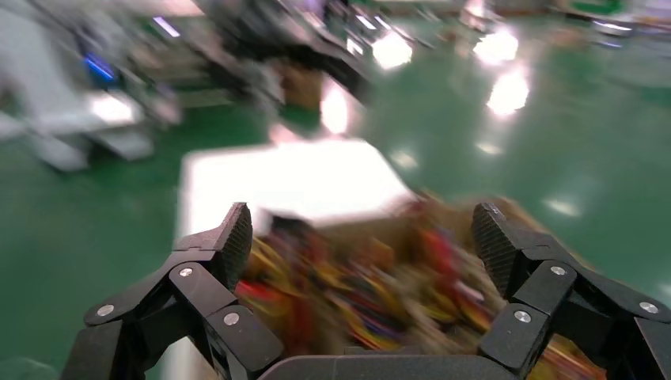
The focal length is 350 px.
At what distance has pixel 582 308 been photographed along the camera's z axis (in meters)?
0.092

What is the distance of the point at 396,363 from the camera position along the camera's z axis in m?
0.069
